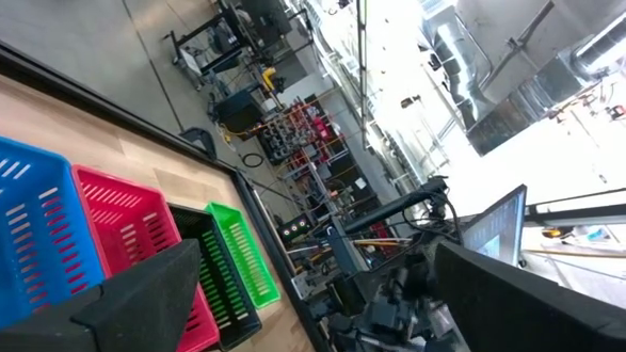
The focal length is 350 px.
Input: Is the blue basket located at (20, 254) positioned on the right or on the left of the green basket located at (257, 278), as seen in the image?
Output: Left.
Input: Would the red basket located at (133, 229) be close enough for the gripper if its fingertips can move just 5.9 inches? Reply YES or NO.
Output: NO.
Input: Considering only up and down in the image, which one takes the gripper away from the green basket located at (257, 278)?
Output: Up.
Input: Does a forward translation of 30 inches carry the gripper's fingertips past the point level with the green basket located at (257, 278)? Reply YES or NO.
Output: YES.
